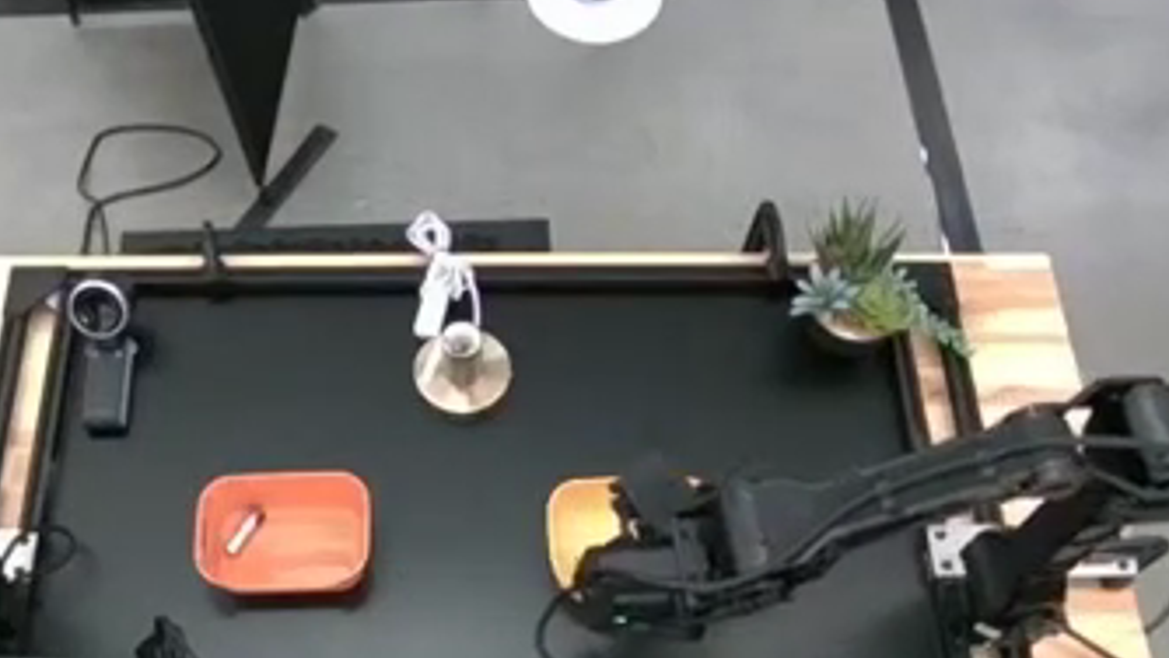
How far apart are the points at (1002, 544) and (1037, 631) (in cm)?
8.6
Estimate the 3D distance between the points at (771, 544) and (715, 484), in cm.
21.0
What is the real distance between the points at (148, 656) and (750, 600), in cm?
47.8
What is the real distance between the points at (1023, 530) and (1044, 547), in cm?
3.2
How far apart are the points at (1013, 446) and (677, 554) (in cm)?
22.9
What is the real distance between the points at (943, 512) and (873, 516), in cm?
4.3
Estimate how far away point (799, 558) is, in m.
0.72
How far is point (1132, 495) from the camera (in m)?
0.66
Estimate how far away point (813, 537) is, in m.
0.72
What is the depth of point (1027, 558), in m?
0.86
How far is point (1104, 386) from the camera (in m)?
0.69
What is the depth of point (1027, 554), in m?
0.86
